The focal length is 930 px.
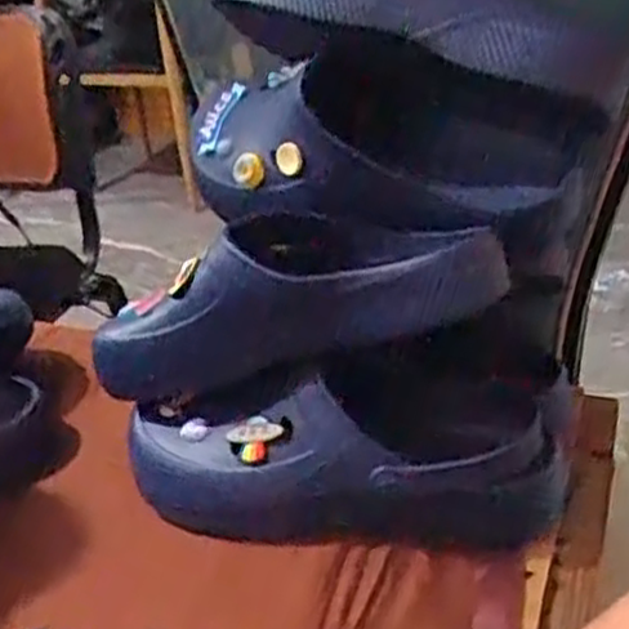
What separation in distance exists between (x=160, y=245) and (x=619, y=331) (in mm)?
1139

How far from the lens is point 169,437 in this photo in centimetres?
61.8

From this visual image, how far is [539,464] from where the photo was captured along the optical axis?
58.7cm

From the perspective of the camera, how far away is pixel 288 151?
612mm

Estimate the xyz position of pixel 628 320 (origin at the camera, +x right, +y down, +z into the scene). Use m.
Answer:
(0.634, 0.012, 1.854)

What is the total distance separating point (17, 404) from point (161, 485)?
0.474ft

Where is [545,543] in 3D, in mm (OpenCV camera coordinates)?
(143, 141, 566)

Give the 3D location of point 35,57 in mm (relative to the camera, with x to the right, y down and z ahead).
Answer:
(-398, -367, 1339)

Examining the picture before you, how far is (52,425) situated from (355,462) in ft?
0.847

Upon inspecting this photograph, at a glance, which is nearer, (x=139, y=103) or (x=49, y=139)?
(x=49, y=139)

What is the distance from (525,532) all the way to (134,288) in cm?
170.0

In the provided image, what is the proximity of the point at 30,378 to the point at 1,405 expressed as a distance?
0.125 ft

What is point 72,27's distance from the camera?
2584mm

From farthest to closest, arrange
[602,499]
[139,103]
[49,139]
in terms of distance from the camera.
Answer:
1. [139,103]
2. [49,139]
3. [602,499]

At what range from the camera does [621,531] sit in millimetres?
1385

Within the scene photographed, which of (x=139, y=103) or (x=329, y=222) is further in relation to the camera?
(x=139, y=103)

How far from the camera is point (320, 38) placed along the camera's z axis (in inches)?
24.10

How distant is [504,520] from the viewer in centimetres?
56.8

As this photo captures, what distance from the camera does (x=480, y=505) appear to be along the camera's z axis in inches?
22.14

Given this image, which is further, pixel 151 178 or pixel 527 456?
pixel 151 178

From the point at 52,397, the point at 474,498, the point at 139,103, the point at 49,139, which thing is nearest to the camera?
the point at 474,498

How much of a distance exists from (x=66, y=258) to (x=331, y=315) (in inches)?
35.65

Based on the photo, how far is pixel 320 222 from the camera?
62.3cm
